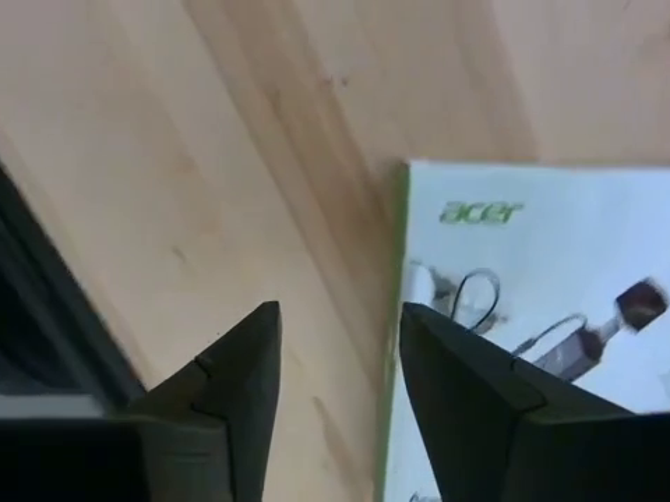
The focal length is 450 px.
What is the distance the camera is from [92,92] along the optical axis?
12.3 cm

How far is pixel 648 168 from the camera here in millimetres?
129

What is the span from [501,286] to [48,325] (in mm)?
142

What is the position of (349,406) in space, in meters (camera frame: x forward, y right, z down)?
(0.154, 0.005, 0.052)

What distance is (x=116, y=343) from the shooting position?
149 millimetres

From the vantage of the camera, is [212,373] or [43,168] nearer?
[212,373]

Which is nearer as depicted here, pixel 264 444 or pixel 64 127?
pixel 264 444

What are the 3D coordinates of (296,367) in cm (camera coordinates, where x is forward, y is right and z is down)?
(15.0, -1.3, 3.9)

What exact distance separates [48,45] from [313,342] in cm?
11.6

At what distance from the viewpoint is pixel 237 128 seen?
127 millimetres

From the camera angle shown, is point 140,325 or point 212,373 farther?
point 140,325

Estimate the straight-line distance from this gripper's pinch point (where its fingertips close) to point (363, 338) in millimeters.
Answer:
38

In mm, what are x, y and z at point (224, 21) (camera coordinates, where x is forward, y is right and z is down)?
(118, -29, -61)

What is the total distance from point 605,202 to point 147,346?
14.2 cm

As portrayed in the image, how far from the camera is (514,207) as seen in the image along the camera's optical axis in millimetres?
121

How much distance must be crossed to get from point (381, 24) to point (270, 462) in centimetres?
14.6

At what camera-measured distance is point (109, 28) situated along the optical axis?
0.118 meters

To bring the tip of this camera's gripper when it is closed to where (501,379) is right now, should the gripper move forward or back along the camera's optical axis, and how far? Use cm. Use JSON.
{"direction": "back", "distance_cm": 3.9}

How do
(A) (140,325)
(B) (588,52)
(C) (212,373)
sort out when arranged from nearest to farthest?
1. (C) (212,373)
2. (B) (588,52)
3. (A) (140,325)

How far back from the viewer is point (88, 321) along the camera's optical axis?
0.477 ft

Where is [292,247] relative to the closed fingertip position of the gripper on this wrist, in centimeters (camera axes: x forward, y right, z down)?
(2.8, -1.7, -1.9)

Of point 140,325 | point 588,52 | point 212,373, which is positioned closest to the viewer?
point 212,373

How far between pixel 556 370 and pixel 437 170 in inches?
2.66

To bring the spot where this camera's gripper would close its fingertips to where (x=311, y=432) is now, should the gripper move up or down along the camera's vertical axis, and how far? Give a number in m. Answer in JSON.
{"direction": "down", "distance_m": 0.046}

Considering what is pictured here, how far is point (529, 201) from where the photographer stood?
4.74 inches

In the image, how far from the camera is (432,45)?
120 millimetres

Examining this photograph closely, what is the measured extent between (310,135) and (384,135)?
0.067 ft
